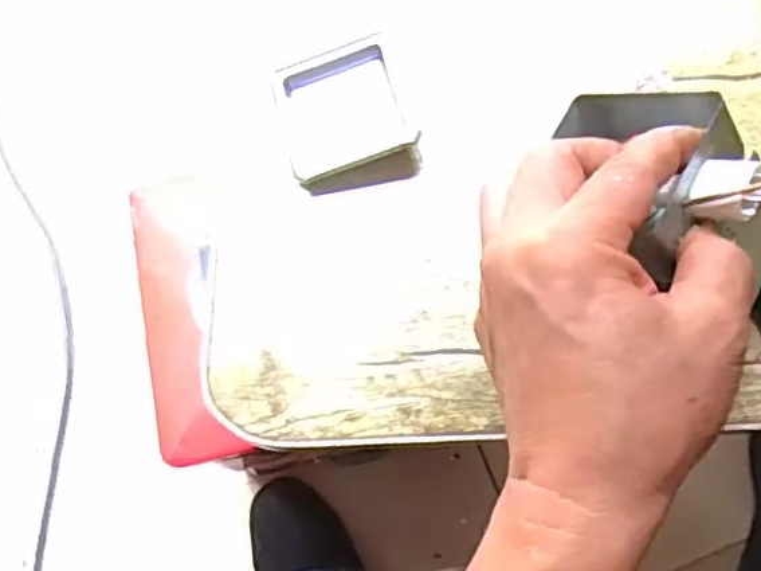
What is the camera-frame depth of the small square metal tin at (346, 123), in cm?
40.9
